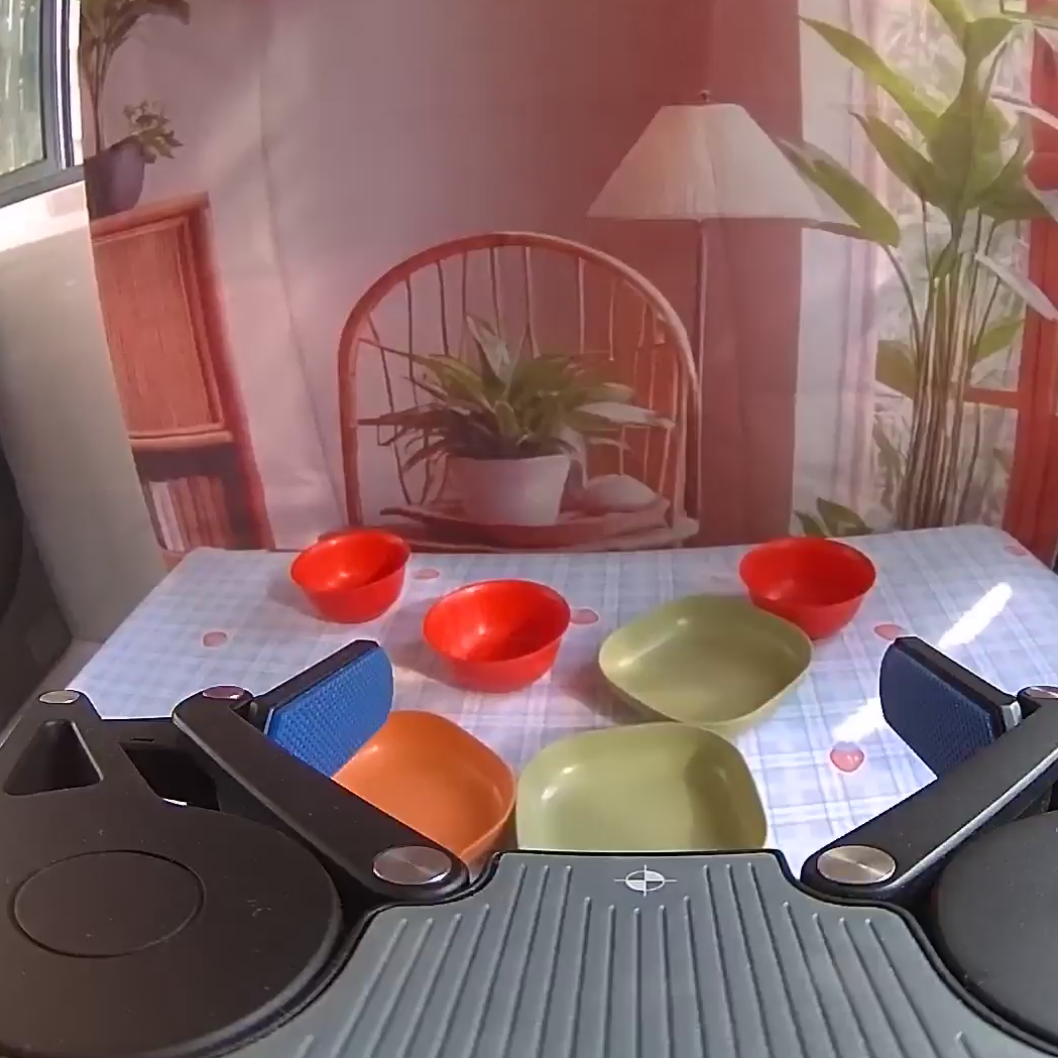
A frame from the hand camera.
the orange plate at pixel x=421, y=771/the red bowl at pixel x=499, y=629 farther from lens: the red bowl
the red bowl at pixel x=499, y=629 measured width: 11.3 centimetres
the red bowl at pixel x=499, y=629 to the orange plate at pixel x=421, y=771 straight line: 16.7 centimetres
the green plate at pixel x=645, y=785 depth value: 47.5 centimetres
